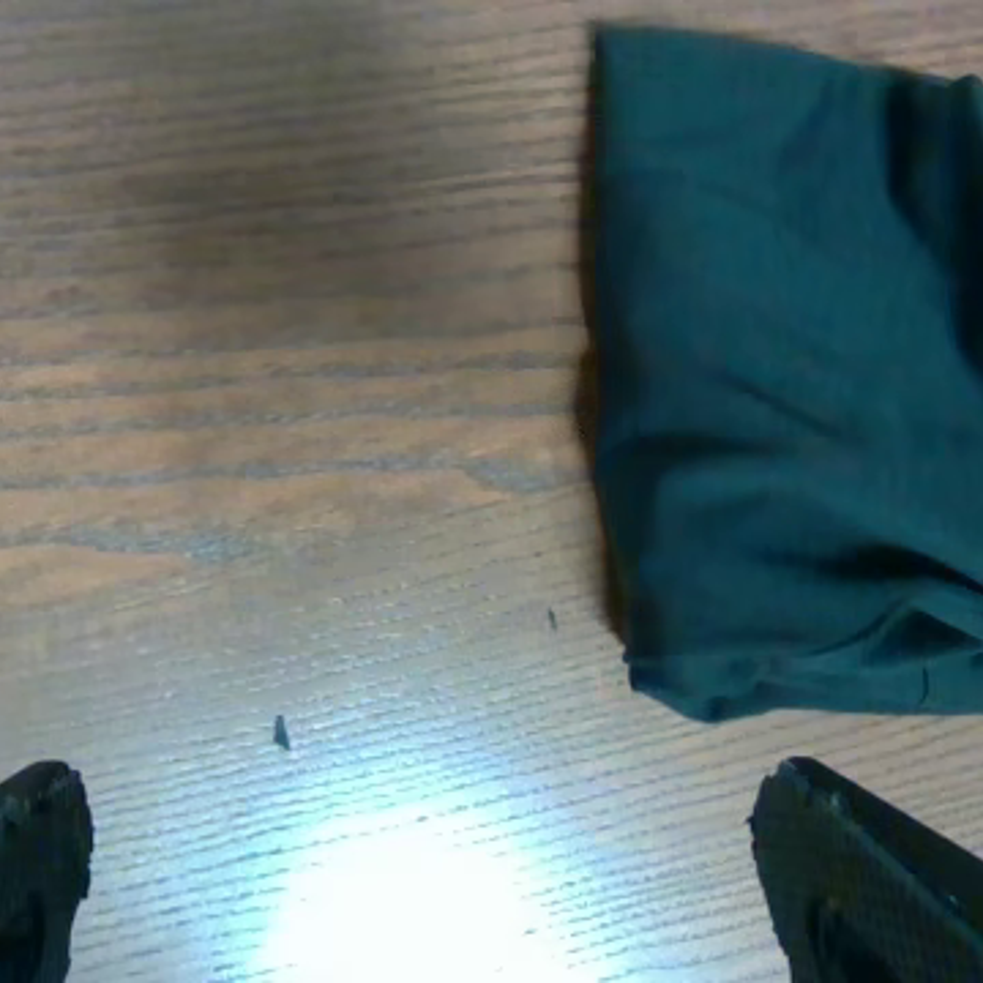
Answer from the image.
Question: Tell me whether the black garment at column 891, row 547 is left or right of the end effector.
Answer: The black garment at column 891, row 547? right.

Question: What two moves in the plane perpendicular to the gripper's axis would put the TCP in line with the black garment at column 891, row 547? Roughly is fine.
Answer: Shift 5 inches to the right and 2 inches down.

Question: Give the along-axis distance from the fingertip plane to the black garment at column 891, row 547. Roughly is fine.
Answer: Still 6 inches.

